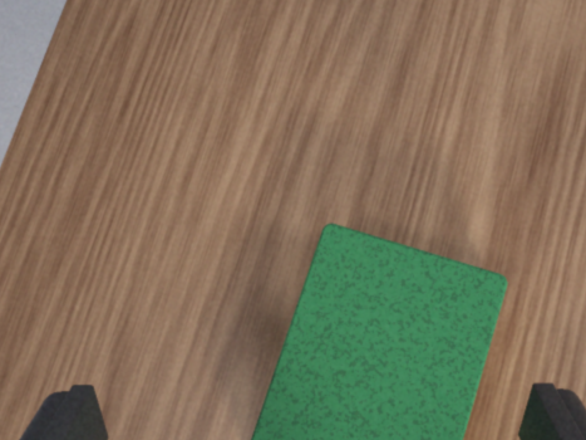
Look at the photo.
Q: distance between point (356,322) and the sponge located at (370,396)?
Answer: 2.6 centimeters.
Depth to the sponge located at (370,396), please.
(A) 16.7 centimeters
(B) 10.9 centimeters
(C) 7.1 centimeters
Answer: (A) 16.7 centimeters
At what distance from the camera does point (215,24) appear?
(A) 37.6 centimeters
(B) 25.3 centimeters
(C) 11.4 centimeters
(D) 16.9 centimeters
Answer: (B) 25.3 centimeters
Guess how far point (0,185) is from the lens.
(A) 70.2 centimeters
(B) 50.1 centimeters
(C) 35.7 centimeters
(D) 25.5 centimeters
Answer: (D) 25.5 centimeters
